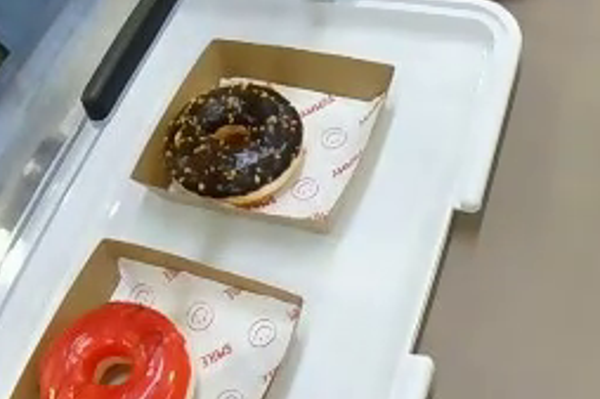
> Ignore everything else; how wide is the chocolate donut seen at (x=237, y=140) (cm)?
8.9 centimetres
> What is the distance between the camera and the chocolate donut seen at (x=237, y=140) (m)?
0.551 metres
